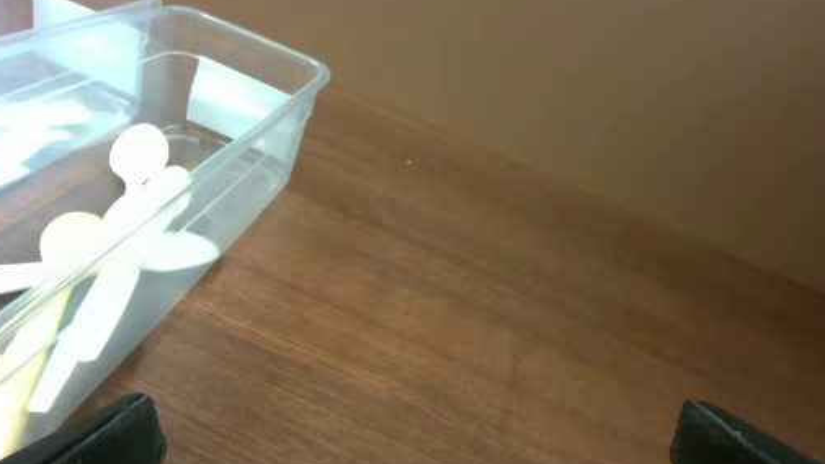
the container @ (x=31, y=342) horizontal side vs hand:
left
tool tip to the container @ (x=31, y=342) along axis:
0.09 m
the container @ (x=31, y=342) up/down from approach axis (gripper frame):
0.05 m down
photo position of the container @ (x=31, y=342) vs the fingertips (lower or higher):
higher
